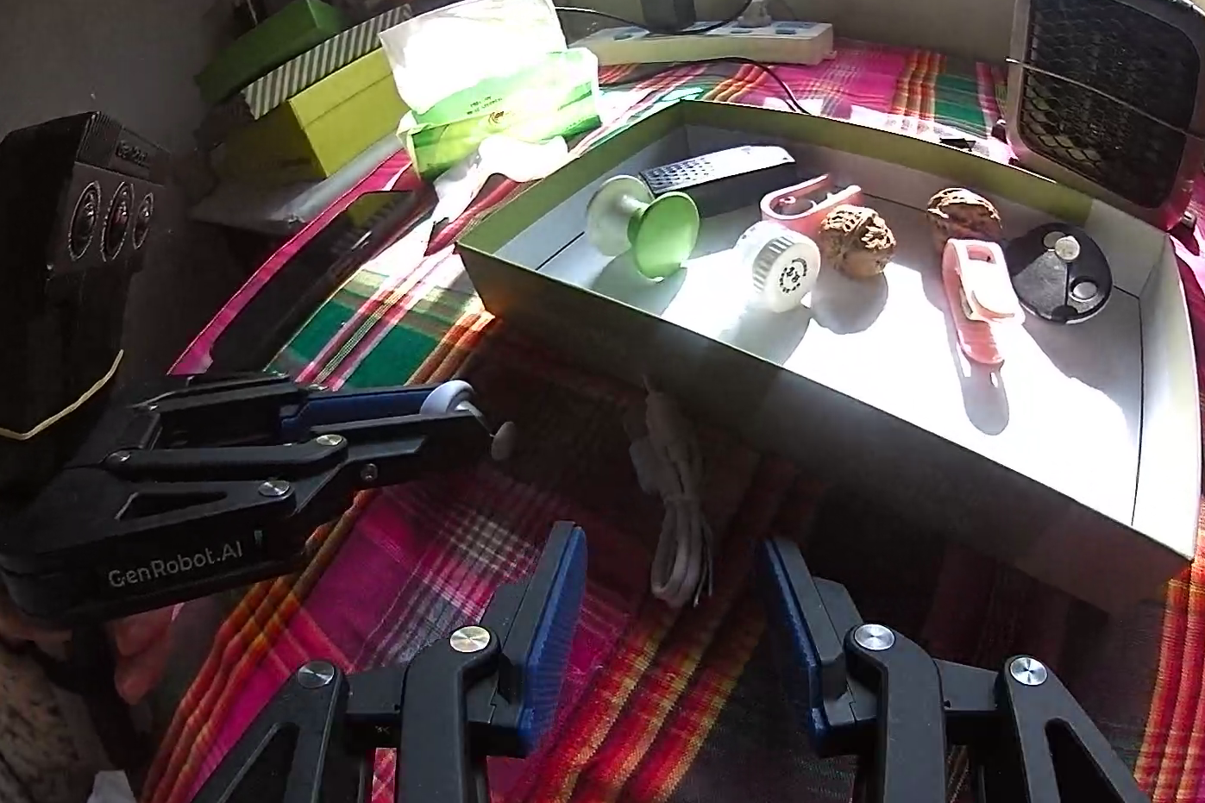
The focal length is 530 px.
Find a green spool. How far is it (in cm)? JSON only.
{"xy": [662, 231], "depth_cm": 18.4}
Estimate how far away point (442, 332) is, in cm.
20.7
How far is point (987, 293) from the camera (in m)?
0.140
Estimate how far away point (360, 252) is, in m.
0.266
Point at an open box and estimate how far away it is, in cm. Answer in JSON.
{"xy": [886, 412], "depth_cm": 10.3}
